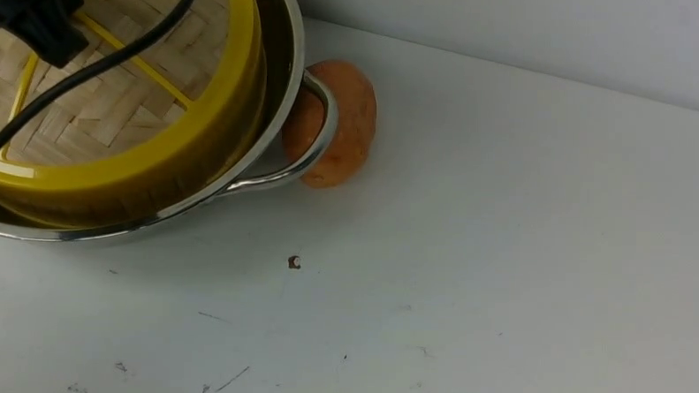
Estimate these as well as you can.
What's the distance to the spot at [377, 303] from the camera position?
I'd say 51.0 centimetres.

What is the Euclidean distance between the pot at [283, 34] and the spot at [531, 5]?
About 17.0 centimetres, straight-line.

depth of the pot at [283, 34]
53.1 centimetres, roughly.

